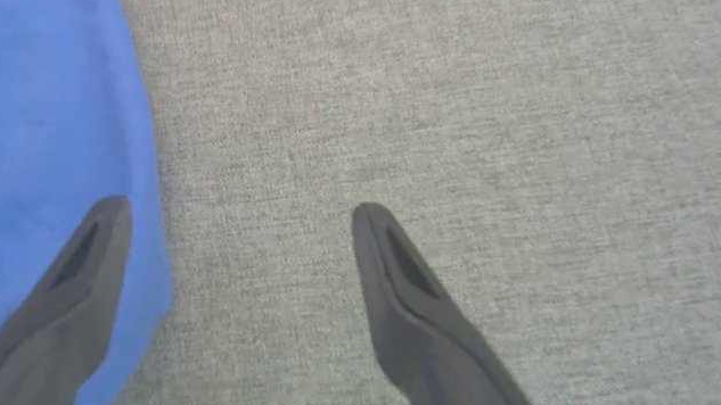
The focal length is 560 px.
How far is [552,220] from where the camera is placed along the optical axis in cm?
16.0

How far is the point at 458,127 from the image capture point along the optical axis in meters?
0.165

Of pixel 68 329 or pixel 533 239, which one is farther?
pixel 533 239

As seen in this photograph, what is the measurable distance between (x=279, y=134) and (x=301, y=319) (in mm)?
50

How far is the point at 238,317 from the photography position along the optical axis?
0.140m

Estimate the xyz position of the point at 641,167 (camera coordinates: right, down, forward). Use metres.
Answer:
(0.072, -0.010, 0.169)

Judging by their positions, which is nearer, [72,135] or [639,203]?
[72,135]

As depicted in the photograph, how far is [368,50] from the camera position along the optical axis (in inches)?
6.66

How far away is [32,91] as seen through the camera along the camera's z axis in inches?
5.73

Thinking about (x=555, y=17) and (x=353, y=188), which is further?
(x=555, y=17)

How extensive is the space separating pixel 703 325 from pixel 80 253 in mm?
147

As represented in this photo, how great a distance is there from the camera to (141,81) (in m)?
0.149

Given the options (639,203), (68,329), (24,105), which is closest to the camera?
(68,329)

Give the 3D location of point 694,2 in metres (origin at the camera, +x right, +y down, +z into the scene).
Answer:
(0.098, -0.061, 0.191)

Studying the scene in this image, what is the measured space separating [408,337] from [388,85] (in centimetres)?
9.7

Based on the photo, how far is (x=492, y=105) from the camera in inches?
6.64

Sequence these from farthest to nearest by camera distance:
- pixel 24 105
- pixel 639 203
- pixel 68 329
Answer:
1. pixel 639 203
2. pixel 24 105
3. pixel 68 329

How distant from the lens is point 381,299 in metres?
0.090

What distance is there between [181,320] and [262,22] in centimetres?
9.2

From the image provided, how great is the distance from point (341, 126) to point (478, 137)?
37mm

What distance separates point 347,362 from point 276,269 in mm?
28

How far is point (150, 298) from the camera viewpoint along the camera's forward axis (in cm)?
13.2

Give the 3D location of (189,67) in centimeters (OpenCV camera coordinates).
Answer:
(-5.0, -4.0, 16.0)
